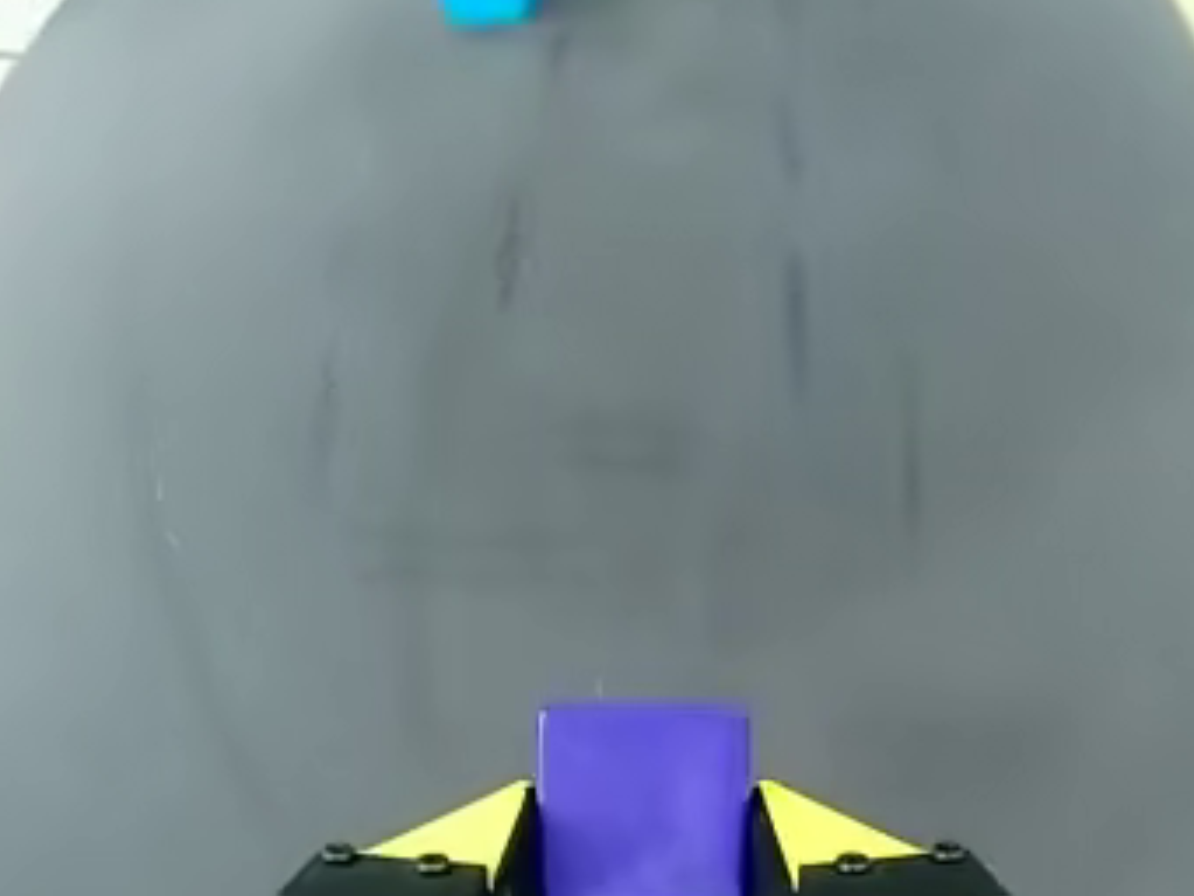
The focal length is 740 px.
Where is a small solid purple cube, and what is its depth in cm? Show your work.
Position in the image: (642, 792)
Endpoints: (540, 808), (744, 808)
Span in the image = 744 - 540 = 204 px
Physical span: about 2.8 cm
Depth = focal length * physical span / span in the image = 740 * 2.8 / 204 = 10.2 cm
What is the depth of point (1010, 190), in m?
0.212
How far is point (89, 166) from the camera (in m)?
0.225
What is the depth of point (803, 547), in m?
0.186
